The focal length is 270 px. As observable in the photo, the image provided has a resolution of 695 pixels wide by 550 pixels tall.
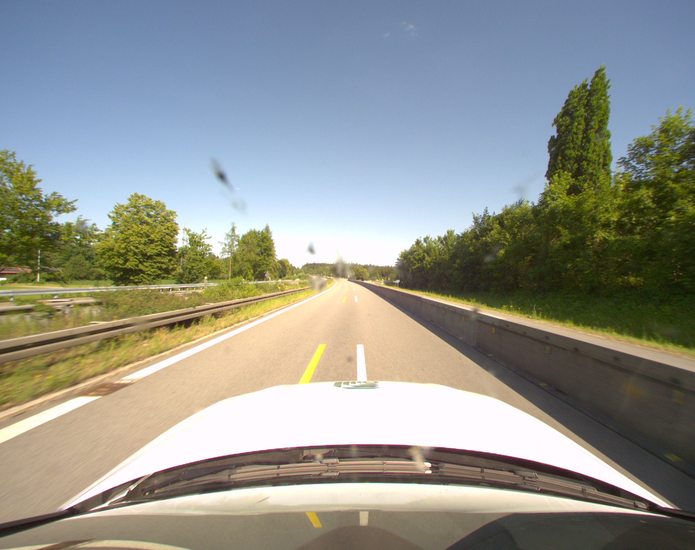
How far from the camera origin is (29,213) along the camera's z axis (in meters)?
17.8

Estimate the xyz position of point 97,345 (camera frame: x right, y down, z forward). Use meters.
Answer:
(-4.69, 1.31, 5.25)

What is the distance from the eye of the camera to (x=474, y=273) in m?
28.4

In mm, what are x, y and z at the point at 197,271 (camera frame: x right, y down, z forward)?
(-18759, -444, 34885)

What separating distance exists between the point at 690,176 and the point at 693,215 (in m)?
2.89

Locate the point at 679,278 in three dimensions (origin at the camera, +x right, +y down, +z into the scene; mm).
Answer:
(12236, 127, 9888)

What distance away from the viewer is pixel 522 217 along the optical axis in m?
20.1

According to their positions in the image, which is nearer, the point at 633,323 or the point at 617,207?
the point at 633,323

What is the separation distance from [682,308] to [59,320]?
704 inches

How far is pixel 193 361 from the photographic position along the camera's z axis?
525cm

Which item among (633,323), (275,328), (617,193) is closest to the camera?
(275,328)

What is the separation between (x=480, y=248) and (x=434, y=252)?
20.6 meters

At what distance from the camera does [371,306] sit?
14.9 meters

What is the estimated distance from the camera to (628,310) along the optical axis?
36.3 ft

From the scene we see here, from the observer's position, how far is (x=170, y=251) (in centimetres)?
2885

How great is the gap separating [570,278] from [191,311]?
19407 millimetres

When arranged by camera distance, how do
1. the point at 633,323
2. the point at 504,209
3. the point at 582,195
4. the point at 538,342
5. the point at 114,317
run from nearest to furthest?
the point at 538,342
the point at 114,317
the point at 633,323
the point at 582,195
the point at 504,209

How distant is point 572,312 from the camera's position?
1315 cm

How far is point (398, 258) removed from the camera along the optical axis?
68516 millimetres

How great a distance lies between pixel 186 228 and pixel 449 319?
38203mm

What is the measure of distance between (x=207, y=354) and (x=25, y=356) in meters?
2.48

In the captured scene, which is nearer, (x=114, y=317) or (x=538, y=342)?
(x=538, y=342)
